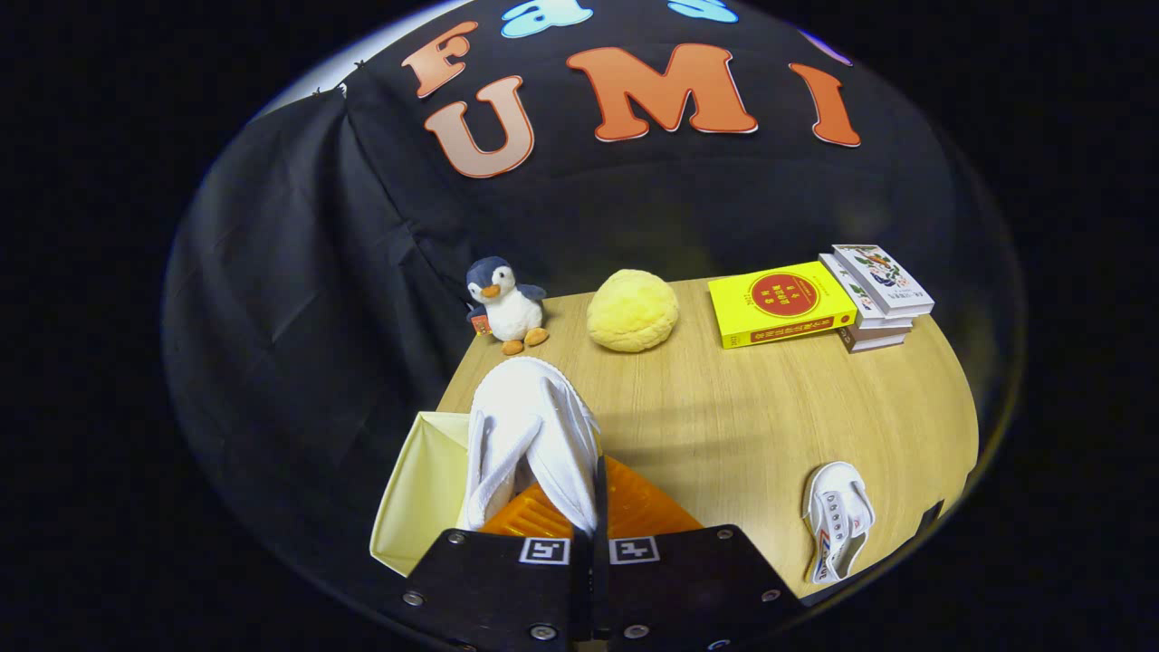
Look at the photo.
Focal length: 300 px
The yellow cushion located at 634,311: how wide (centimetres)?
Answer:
14.9 centimetres
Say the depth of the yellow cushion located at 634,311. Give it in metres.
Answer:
0.477 metres
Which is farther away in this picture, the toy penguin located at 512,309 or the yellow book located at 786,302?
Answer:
the toy penguin
